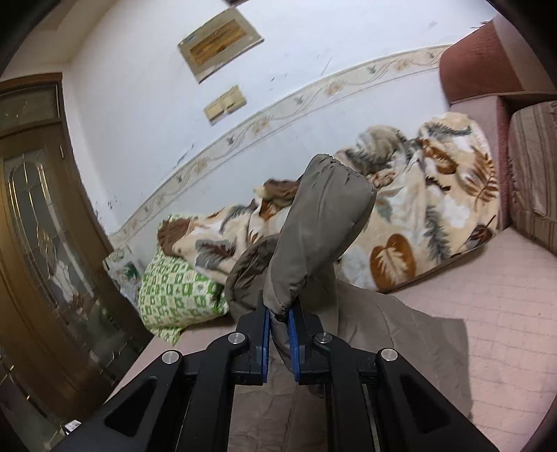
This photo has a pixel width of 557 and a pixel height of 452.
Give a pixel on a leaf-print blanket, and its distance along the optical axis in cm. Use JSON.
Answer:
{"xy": [435, 216], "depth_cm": 37.7}

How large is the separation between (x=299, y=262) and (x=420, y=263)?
43.2 cm

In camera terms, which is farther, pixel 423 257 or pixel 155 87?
pixel 155 87

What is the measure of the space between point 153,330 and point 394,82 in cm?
141.7

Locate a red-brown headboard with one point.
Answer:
[480,66]

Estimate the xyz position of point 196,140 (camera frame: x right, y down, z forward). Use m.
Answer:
(-0.339, -0.436, 0.819)

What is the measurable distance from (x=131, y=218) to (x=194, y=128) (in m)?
0.734

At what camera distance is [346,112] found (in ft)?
2.048

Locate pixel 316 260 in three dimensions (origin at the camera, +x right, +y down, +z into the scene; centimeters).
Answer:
(1.8, 0.9, 9.0)

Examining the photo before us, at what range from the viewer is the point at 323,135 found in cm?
68.1

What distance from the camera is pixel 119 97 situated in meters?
0.799

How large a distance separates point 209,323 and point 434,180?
0.840m

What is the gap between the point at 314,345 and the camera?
2.83 inches

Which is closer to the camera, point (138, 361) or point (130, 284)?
point (138, 361)

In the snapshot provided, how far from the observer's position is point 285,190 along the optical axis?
2.094ft

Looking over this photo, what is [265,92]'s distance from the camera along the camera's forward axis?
2.197 feet

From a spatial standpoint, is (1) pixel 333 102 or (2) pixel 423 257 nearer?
(2) pixel 423 257

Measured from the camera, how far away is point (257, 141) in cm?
75.7

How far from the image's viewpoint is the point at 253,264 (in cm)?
49.4
